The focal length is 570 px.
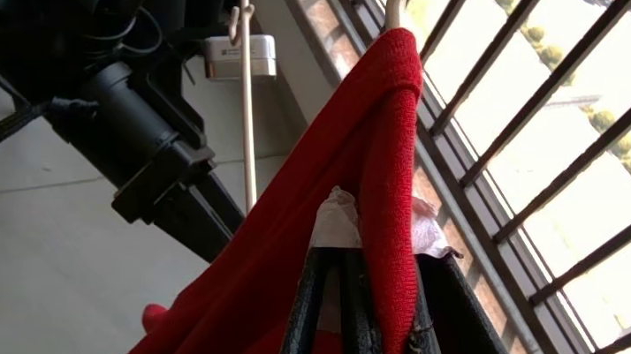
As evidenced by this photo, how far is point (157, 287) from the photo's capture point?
1144mm

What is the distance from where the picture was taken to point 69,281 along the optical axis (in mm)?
1097

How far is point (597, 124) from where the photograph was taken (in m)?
0.871

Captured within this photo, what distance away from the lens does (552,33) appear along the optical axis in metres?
0.930

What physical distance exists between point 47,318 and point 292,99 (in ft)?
2.550

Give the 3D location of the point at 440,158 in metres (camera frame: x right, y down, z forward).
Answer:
(0.248, -0.035, 1.135)

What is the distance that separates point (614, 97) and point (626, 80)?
0.029 m

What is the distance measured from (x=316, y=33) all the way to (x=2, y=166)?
73.3cm

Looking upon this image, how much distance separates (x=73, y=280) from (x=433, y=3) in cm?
88.6

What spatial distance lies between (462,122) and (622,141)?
1.129ft

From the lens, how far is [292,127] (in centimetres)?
151.9

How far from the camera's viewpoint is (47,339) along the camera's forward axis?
101.8 cm

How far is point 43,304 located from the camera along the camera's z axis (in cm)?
105.5

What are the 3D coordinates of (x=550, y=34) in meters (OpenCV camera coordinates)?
(0.377, -0.226, 0.933)

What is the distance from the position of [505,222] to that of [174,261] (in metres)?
0.669

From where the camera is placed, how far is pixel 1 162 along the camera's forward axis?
1215 millimetres

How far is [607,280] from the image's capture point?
0.879 metres

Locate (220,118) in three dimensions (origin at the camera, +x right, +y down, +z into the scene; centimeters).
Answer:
(-23.7, -14.4, 147.6)
